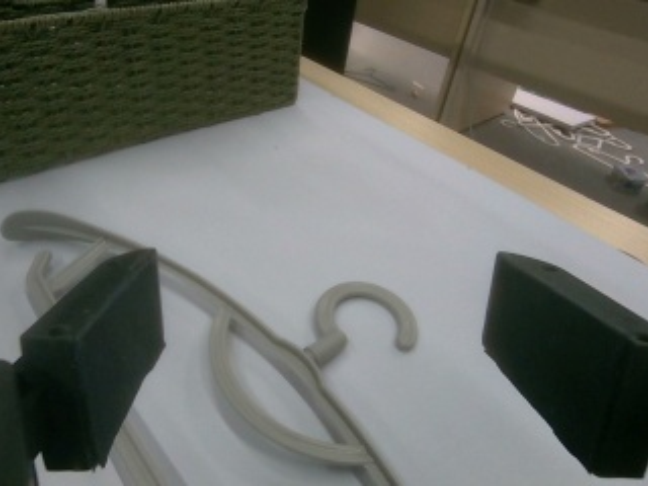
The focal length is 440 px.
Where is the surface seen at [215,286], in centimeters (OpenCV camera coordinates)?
(-7.1, 2.8, 28.2)

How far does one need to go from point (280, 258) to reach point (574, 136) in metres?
2.234

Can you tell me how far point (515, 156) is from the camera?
1.936 m

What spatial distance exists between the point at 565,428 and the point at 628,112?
1.665 meters

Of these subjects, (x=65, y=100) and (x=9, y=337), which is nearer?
(x=9, y=337)

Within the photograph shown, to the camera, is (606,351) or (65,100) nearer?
(606,351)

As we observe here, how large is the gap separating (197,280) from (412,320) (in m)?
0.142

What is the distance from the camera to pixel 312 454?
8.24 inches

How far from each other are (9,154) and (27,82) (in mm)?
62

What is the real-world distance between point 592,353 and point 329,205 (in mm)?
305

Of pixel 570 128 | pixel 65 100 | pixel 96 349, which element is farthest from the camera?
pixel 570 128

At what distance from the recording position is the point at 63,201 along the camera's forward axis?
0.332 metres

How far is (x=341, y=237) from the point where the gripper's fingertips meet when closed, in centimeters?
23.3

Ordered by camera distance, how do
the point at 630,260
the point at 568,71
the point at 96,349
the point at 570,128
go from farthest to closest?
the point at 570,128
the point at 568,71
the point at 630,260
the point at 96,349

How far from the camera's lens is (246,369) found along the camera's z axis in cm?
24.6

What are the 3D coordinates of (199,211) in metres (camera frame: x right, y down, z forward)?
(-0.100, -0.025, 0.346)

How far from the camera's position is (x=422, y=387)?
25.5cm

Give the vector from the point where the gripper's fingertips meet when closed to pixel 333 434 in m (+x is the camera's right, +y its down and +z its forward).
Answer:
(0.006, 0.091, 0.113)

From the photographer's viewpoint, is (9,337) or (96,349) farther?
(9,337)

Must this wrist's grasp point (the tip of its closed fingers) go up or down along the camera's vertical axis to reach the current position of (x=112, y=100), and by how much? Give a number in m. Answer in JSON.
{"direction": "up", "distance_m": 0.131}

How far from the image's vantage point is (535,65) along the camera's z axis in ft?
5.093

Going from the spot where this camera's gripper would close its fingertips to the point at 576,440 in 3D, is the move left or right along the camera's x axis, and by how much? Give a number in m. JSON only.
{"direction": "right", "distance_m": 0.045}

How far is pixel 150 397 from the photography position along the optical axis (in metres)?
0.225

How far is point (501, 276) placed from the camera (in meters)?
0.099

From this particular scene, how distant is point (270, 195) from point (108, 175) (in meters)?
0.143

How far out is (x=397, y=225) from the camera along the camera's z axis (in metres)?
0.366

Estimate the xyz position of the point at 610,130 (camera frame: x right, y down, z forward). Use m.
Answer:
(1.358, -0.537, 2.225)
